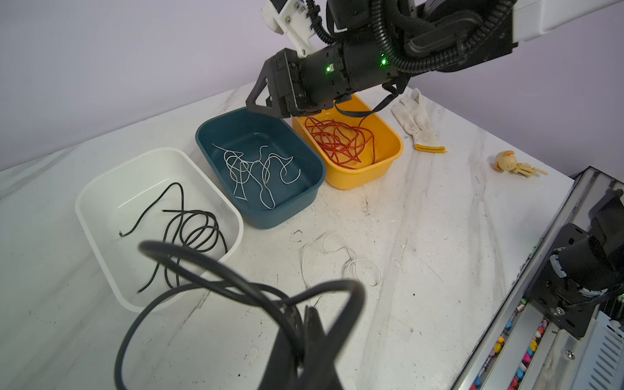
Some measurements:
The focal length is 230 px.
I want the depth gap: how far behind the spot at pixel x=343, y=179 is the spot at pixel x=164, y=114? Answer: 123 millimeters
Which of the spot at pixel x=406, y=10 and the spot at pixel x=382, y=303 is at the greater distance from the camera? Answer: the spot at pixel x=382, y=303
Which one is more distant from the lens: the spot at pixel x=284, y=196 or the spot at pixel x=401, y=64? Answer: the spot at pixel x=284, y=196
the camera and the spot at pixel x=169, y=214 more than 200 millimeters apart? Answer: yep
